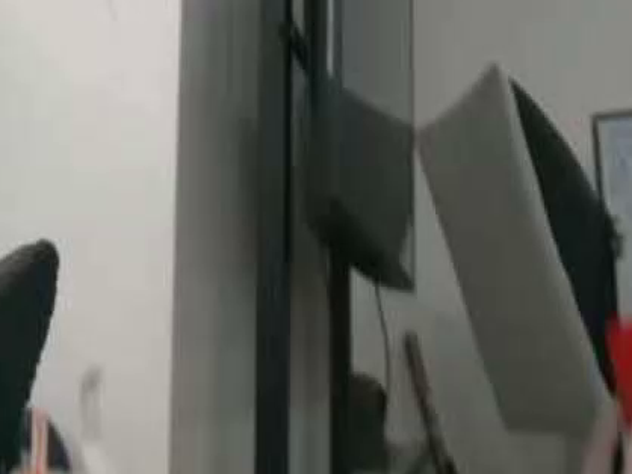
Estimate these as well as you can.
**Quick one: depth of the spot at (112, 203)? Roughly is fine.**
1.0m.

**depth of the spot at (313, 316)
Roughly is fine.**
1.4m.

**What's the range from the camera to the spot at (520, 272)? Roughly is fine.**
1.8m.

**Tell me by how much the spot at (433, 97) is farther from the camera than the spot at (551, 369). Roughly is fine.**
1.4m.

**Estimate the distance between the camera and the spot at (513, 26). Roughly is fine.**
3.2m.

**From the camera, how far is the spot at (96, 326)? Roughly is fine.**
0.9m.

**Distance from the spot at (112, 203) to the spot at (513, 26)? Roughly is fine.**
2.6m.

